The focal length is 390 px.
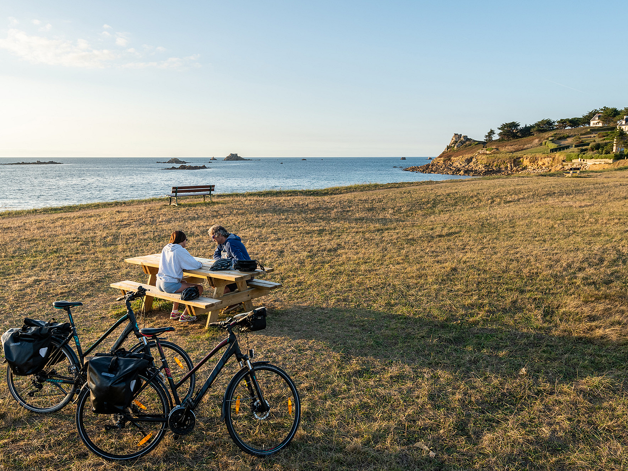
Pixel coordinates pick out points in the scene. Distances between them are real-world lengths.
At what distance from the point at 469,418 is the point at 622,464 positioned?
46.1 inches

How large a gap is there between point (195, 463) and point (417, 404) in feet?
7.03

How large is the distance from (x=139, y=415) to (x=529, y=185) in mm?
24899

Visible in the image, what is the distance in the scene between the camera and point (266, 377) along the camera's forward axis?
4.02 m

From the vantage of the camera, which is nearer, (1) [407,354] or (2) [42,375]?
(2) [42,375]

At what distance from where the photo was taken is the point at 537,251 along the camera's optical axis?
9.38m

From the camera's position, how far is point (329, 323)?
237 inches

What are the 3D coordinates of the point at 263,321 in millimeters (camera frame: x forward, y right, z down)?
(3181, -401, 691)

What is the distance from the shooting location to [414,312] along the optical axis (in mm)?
6278

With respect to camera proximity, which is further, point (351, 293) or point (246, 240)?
point (246, 240)

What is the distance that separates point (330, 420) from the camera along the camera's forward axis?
373 centimetres

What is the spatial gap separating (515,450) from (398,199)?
56.9ft

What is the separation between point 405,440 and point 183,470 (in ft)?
6.12

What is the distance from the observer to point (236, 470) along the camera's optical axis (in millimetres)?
3149

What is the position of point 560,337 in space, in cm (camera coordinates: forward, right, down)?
(523, 332, 138)

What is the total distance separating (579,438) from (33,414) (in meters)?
5.08

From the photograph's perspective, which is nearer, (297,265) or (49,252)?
(297,265)

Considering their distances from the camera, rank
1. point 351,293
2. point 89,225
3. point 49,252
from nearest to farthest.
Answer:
point 351,293, point 49,252, point 89,225

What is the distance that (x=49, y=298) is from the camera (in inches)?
293

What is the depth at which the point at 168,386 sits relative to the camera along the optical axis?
401 centimetres

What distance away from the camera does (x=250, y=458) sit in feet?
10.8

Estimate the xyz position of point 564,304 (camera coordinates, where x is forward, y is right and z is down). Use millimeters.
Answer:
(6214, 4004, 1100)

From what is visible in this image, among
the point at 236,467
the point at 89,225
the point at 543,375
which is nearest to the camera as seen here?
the point at 236,467
